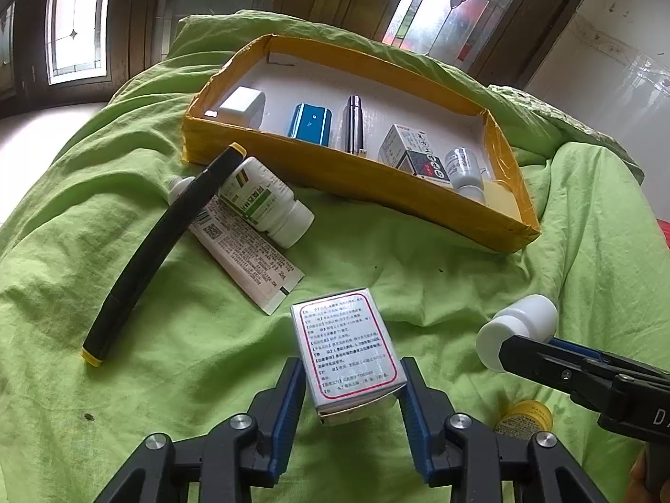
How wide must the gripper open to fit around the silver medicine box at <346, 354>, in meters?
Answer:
0.033 m
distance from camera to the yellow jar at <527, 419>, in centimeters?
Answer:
14.8 cm
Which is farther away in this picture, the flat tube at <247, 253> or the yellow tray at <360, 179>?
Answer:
the yellow tray
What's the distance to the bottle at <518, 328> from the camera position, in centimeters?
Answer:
13.7 cm
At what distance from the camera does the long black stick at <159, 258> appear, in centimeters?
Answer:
12.5 cm
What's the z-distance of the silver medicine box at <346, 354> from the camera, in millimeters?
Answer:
104 mm
